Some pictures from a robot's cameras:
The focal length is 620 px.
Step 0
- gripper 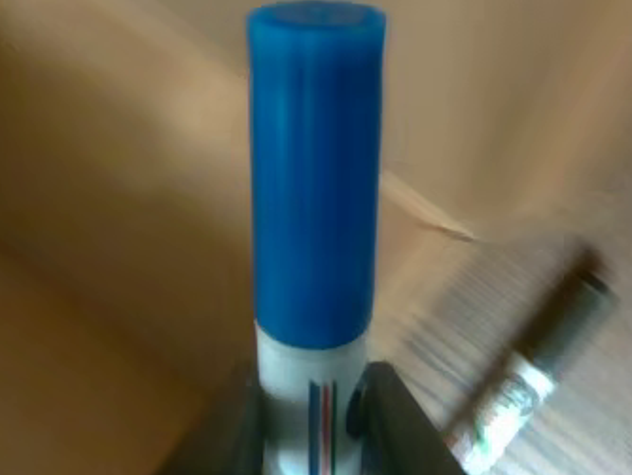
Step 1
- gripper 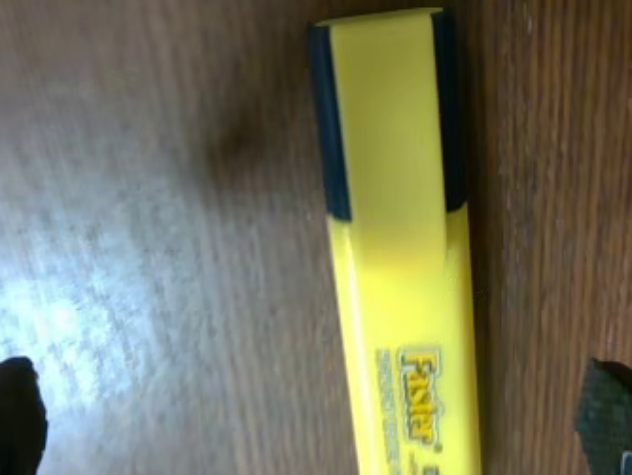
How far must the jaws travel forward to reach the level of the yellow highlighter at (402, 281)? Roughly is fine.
0.02 meters.

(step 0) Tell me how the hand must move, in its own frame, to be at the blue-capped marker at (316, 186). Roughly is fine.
0.00 meters right, then 0.04 meters up, then 0.01 meters back.

